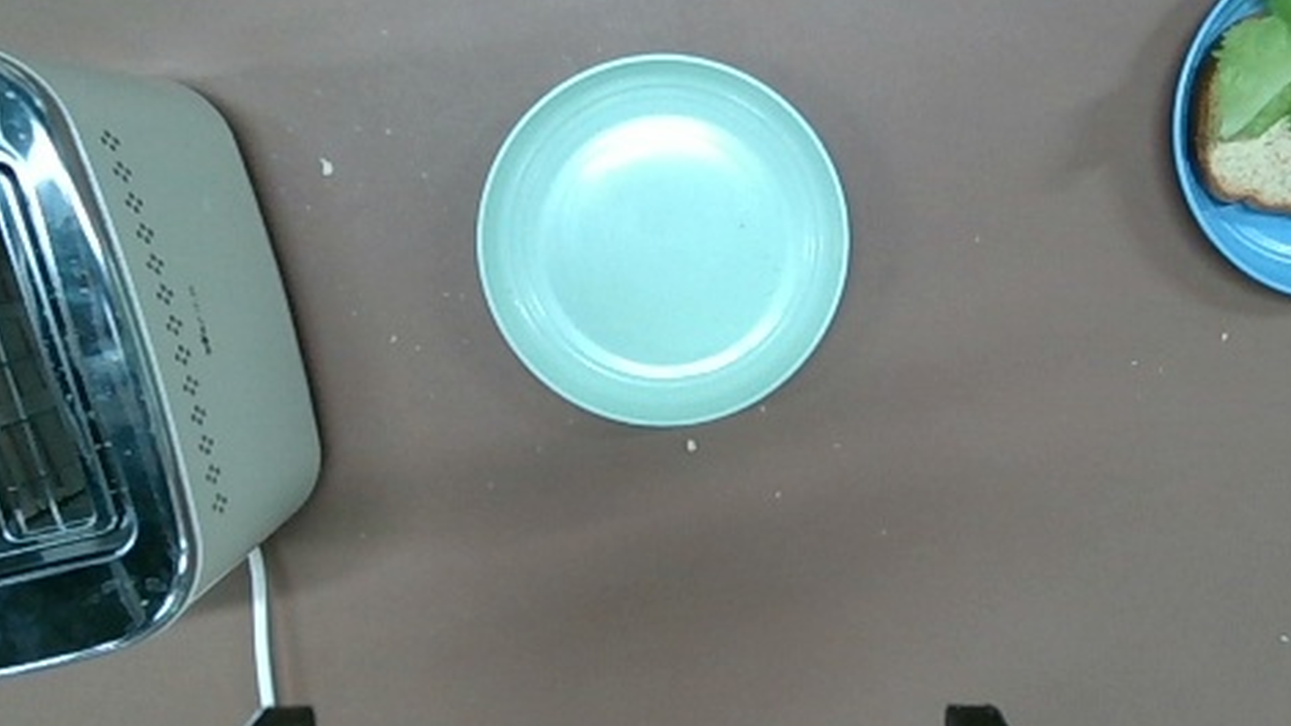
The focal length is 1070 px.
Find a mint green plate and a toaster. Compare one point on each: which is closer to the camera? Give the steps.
Mint green plate: pixel (667, 204), depth ≈ 58.1 cm
Toaster: pixel (56, 217), depth ≈ 40.4 cm
Depths: 40.4 < 58.1
Closer: toaster
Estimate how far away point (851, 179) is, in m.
0.588
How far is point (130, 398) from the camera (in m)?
0.417
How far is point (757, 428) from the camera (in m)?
0.607
